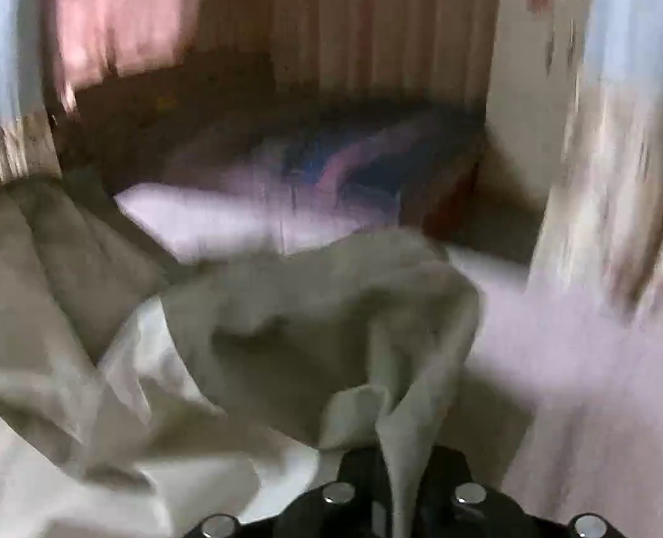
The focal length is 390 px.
Operator: Taking depth into account, what's the distance between the surface at (476, 185) and the surface at (189, 150) (meters)?
Robot: 1.79 m
Operator: What is the depth value of the surface at (189, 150) (meters)?
Robot: 1.77 m
Operator: Taking depth into account, what's the distance between the surface at (153, 103) and the surface at (506, 383) (meters)?
Robot: 3.05 m
Operator: What's nearer the camera in this picture, the surface at (476, 185) or the surface at (326, 203)?
Robot: the surface at (326, 203)
